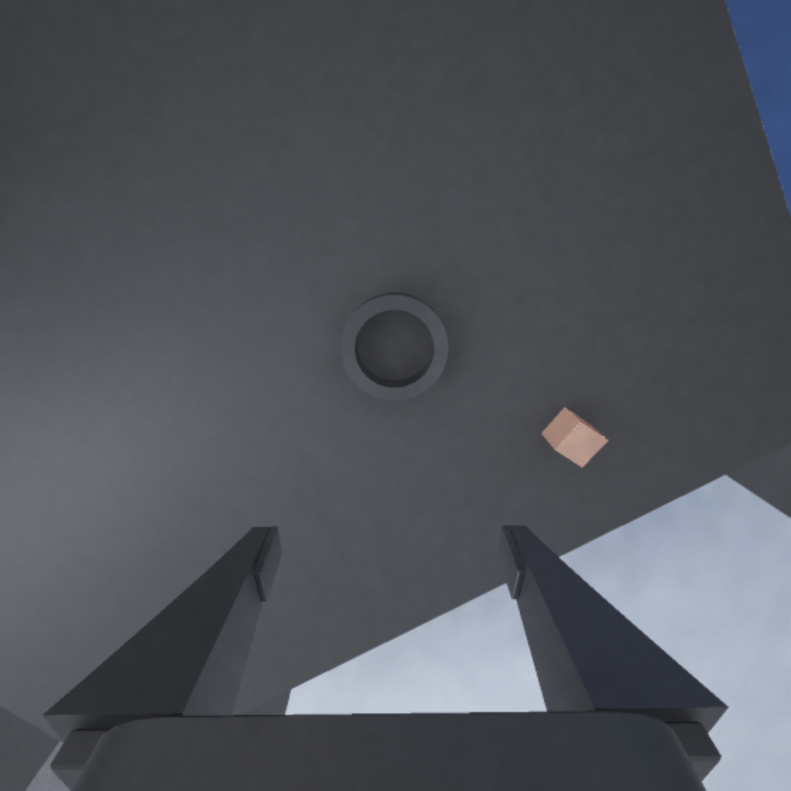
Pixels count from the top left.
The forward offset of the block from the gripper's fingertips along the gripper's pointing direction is 21.7 cm.
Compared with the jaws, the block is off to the right.
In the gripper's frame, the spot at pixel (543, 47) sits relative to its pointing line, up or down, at 21.7 cm up.
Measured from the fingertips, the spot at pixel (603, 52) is 39.5 cm away.
